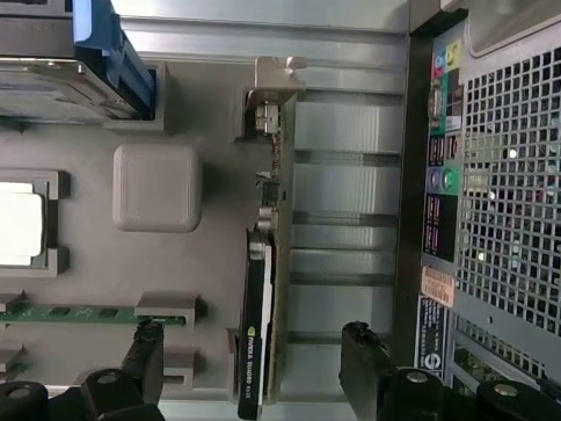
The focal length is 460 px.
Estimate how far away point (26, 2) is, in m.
0.137
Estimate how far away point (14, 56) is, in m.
0.137
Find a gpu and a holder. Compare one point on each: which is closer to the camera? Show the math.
Gpu: pixel (264, 259), depth ≈ 21.7 cm
Holder: pixel (160, 190), depth ≈ 14.9 cm
Depths: 14.9 < 21.7
Answer: holder
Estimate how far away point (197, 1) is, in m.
0.291
